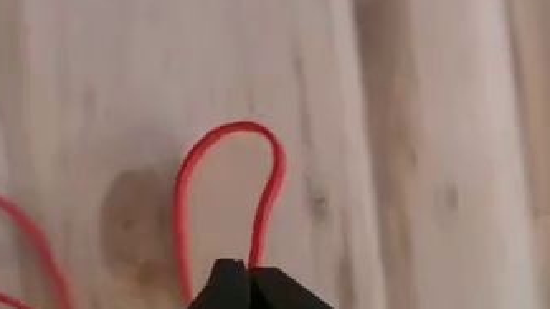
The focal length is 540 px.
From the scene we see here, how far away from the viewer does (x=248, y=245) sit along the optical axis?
0.14 m

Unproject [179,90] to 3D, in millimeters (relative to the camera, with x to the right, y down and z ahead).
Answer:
(-25, -17, 139)

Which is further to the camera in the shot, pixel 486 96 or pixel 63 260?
pixel 486 96

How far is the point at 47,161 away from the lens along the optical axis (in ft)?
0.43

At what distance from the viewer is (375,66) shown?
0.15 metres

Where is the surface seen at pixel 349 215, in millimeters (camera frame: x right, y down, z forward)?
(19, 16, 145)

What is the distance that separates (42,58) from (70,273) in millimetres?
56

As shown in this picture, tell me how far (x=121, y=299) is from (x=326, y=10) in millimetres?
94

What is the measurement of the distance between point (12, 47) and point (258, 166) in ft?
0.23

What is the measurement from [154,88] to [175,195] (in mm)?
29

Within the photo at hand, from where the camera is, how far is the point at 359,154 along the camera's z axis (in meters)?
0.15

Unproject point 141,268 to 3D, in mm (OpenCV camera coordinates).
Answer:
(-34, 29, 133)

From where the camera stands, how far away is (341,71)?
0.15 metres

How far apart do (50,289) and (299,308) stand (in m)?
0.08

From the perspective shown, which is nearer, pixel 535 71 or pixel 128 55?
pixel 128 55

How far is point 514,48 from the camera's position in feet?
0.52

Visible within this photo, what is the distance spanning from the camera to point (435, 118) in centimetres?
15.2

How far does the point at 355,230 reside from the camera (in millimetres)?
145

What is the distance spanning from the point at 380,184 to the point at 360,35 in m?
0.04

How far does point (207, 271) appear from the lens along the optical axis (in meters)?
0.14

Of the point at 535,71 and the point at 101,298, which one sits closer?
the point at 101,298
